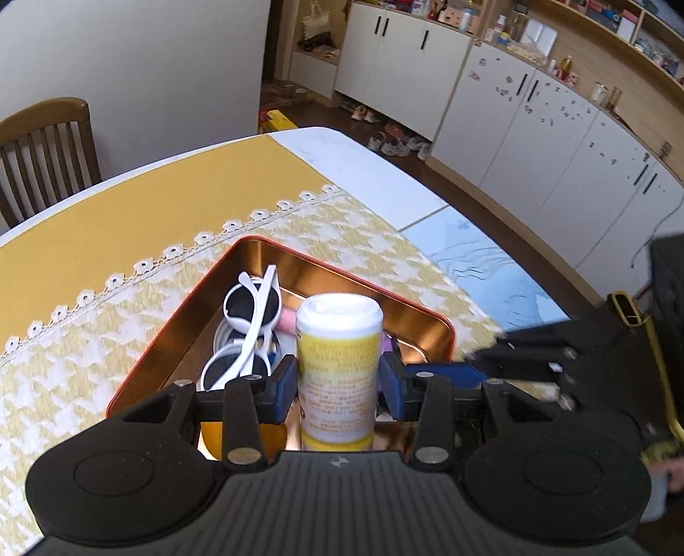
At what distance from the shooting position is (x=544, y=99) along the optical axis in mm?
1224

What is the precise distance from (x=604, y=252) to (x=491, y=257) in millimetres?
1626

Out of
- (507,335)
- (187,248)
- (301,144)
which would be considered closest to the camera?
(507,335)

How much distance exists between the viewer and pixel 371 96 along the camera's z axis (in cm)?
202.9

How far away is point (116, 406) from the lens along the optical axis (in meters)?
0.145

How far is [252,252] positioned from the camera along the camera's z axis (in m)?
0.248

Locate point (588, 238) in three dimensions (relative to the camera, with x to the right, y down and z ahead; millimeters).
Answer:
(1412, -264, 1400)

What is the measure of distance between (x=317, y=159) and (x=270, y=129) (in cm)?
112.4

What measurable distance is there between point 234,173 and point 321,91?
2.448 meters

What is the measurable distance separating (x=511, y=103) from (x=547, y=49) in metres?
0.500

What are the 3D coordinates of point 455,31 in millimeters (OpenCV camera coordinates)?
(681, -1484, 1337)

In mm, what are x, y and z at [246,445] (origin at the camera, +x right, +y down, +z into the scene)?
(-21, 36, 63)

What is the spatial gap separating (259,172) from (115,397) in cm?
32.8

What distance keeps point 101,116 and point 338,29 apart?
2304 mm

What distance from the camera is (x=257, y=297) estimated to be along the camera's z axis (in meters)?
0.204

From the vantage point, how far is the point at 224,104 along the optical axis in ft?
3.295

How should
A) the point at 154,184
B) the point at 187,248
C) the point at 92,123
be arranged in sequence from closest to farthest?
the point at 187,248 → the point at 154,184 → the point at 92,123

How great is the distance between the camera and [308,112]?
7.369 ft

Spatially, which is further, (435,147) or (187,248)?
(435,147)

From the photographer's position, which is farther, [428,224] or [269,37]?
[269,37]

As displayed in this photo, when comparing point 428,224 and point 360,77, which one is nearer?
point 428,224

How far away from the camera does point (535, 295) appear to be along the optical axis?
1.188 ft

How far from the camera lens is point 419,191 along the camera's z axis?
0.445 meters
